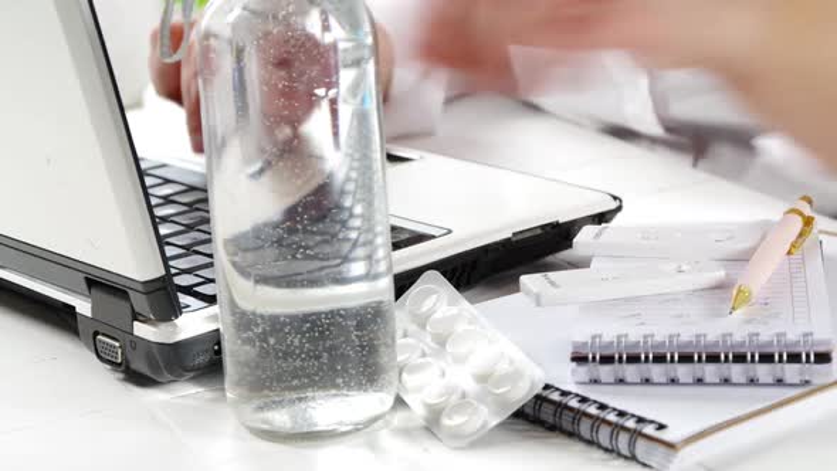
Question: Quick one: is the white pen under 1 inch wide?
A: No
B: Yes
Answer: B

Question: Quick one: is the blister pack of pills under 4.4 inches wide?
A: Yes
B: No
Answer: A

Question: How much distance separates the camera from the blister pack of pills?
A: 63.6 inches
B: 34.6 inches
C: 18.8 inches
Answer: B

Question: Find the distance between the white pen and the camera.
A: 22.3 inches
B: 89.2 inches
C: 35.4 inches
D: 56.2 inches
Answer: C

